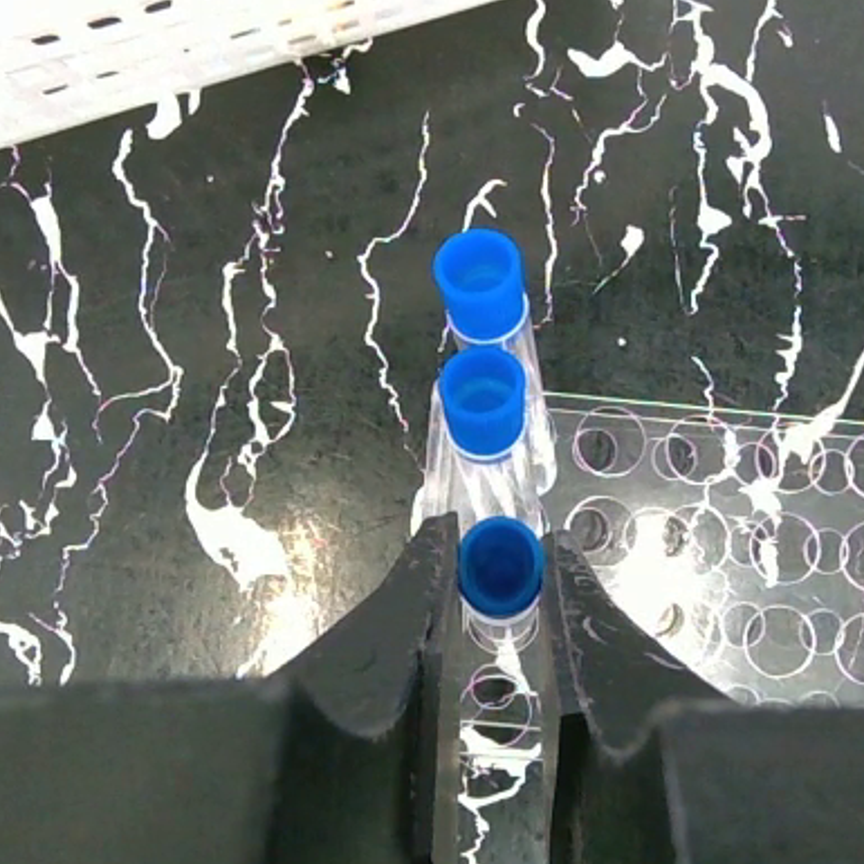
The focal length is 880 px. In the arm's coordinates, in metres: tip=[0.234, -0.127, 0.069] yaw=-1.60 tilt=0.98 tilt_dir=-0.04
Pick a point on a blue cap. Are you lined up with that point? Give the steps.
Blue cap: at (499, 559)
Going straight down, the gripper lands at: (508, 552)
Offset right in the picture ≈ -0.001 m
Offset up in the picture ≈ -0.001 m
Picture right, in the arm's axes = (cos(yaw), sin(yaw)) = (cos(-1.60), sin(-1.60)) = (-0.029, -1.000)
Picture up, in the arm's axes = (-sin(yaw), cos(yaw)) = (1.000, -0.029)
Move = offset right × picture right + offset up × picture up = -0.001 × (-0.029, -1.000) + (-0.001) × (1.000, -0.029) = (-0.001, 0.001) m
Target = tip + move = (0.234, -0.127) + (-0.001, 0.001) = (0.233, -0.126) m
Distance to move = √((-0.001)² + 0.001²) = 0.001 m
Lined up (within 0.02 m)? 0.001 < 0.02, so yes
